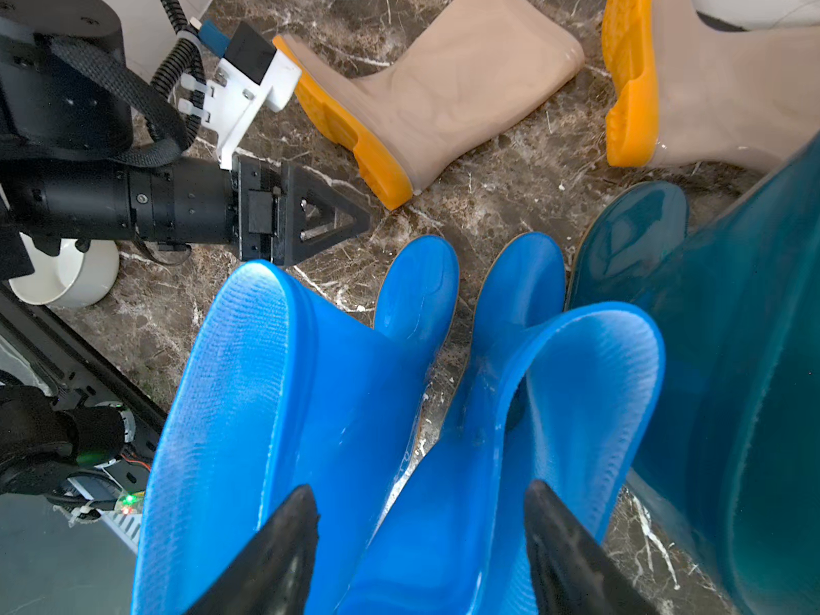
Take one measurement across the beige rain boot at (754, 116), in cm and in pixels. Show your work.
Actual span ≈ 12.8 cm
Edges: (753, 168), (757, 30)
Span in the image = √((757 - 753)² + (168 - 30)²) = 138 px
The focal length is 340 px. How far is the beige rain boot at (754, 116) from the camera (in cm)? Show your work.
Distance from the camera = focal length · actual span / span in the image = 340 · 12.8 / 138 = 31.5 cm
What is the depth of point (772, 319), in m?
0.10
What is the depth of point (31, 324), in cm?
46.2
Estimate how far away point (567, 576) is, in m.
0.07
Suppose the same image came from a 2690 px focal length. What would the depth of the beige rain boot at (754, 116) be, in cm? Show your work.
Distance from the camera = focal length · actual span / span in the image = 2690 · 12.8 / 138 = 249.5 cm
